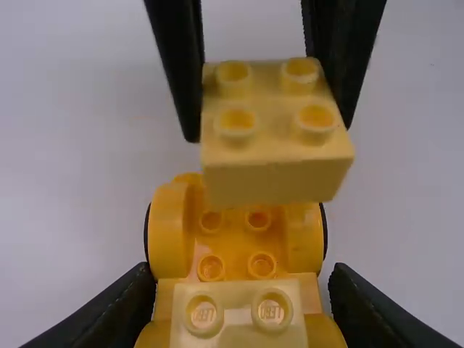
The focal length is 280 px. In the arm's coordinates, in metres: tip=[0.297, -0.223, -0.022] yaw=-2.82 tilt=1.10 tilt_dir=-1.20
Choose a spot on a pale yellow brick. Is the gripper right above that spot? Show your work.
Pale yellow brick: pixel (239, 312)
Spot straight below the gripper: (239, 279)
Error right in the picture ≈ 0.002 m
Error up in the picture ≈ -0.014 m
Picture right, in the arm's axes = (cos(yaw), sin(yaw)) = (cos(-2.82), sin(-2.82)) = (-0.949, -0.316)
Picture up, in the arm's axes = (-sin(yaw), cos(yaw)) = (0.316, -0.949)
Move = error right × picture right + error up × picture up = 0.002 × (-0.949, -0.316) + (-0.014) × (0.316, -0.949) = (-0.006, 0.013) m
Target = tip + move = (0.297, -0.223) + (-0.006, 0.013) = (0.291, -0.210) m
Distance to move = √((-0.006)² + 0.013²) = 0.014 m
Lined up (within 0.02 m)? 0.014 < 0.02, so yes
